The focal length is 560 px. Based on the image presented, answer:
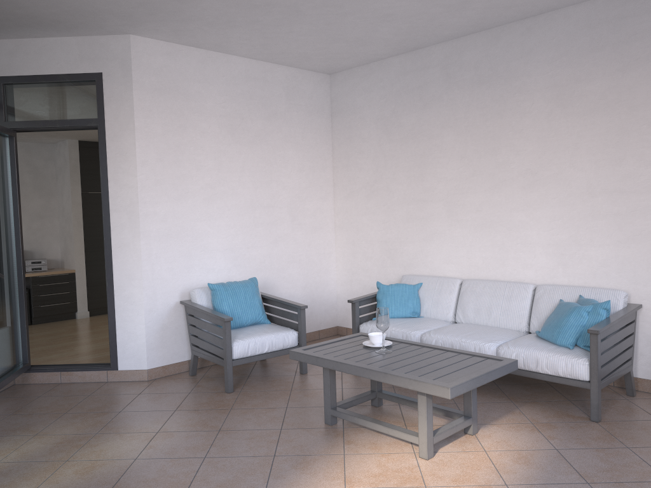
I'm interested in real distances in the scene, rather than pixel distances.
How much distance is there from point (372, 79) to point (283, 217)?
66.3 inches

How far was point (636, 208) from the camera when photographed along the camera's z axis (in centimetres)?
407

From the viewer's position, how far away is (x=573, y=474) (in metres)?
2.88

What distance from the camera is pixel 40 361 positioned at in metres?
5.98

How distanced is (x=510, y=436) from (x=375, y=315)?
2.04 metres

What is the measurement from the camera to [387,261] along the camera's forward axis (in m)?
5.79

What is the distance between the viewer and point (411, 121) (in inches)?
215

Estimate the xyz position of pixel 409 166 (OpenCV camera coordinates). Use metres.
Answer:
(0.82, -0.76, 5.51)

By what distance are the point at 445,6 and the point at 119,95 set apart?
2704 mm

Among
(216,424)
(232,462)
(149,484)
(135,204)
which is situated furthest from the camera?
(135,204)

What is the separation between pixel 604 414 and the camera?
3.70 m

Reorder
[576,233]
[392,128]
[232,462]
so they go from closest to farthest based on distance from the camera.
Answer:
[232,462] → [576,233] → [392,128]

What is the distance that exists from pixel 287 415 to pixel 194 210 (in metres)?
2.12

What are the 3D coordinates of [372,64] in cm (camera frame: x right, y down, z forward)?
(48, -184, 577)

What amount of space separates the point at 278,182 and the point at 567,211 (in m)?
2.74

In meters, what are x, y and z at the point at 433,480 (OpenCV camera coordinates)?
(0.55, 1.20, 2.88)

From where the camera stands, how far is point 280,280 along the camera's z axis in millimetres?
5781

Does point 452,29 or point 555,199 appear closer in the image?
point 555,199

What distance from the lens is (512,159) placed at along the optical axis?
15.5 feet

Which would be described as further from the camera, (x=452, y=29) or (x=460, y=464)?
(x=452, y=29)

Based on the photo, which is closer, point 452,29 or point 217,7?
point 217,7

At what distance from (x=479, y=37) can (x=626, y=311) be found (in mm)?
2578

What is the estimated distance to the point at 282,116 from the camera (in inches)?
227
